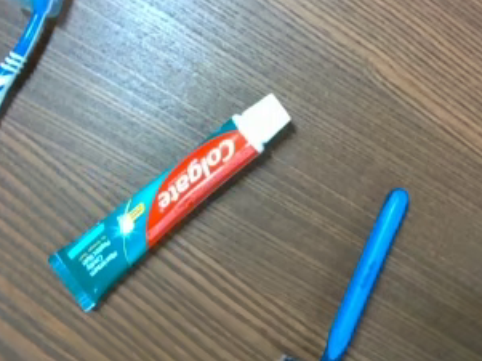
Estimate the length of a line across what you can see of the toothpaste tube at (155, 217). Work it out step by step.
Real span ≈ 14.1 cm
Endpoints: (67, 285), (289, 116)
Span in pixels = √((289 − 67)² + (285 − 116)²) = 279 px
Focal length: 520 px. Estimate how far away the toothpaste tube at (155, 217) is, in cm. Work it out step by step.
Distance = focal length × real span / span in pixels = 520 × 14.1 / 279 = 26.3 cm
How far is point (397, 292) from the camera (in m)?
0.273
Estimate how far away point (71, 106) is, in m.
0.263
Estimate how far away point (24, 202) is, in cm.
27.0
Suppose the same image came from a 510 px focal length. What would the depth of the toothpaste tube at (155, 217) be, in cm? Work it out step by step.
Distance = focal length × real span / span in pixels = 510 × 14.1 / 279 = 25.8 cm
